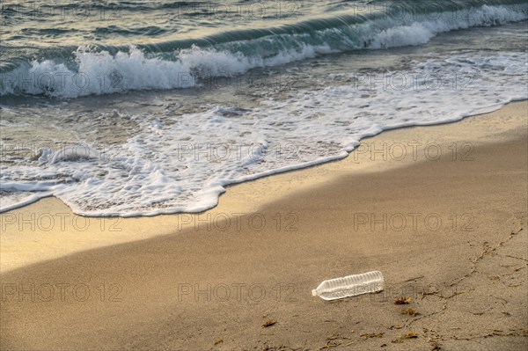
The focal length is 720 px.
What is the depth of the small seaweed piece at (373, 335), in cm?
422.7
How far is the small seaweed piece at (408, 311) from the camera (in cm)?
443.8
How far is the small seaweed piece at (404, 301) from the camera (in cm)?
456.6
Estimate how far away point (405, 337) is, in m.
4.17
